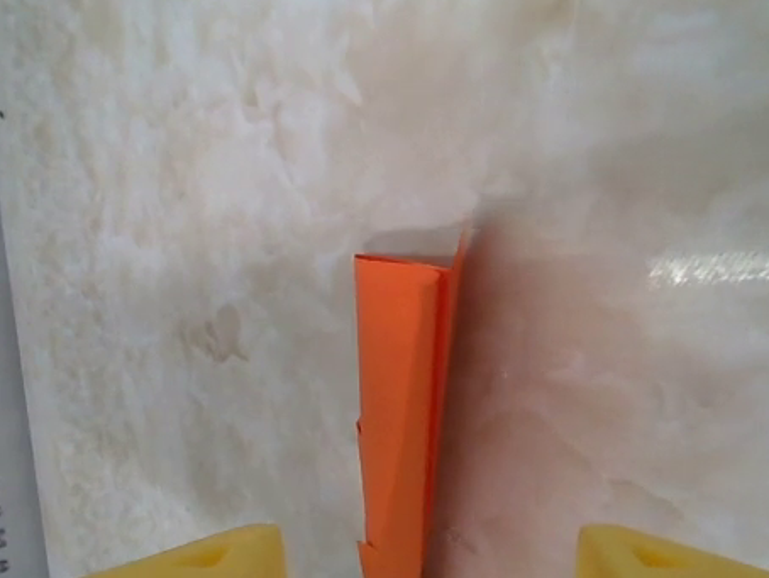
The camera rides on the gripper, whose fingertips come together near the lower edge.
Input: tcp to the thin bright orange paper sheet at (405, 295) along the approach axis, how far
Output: Approximately 4.1 inches.
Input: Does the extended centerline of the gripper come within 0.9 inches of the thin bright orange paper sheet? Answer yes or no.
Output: yes
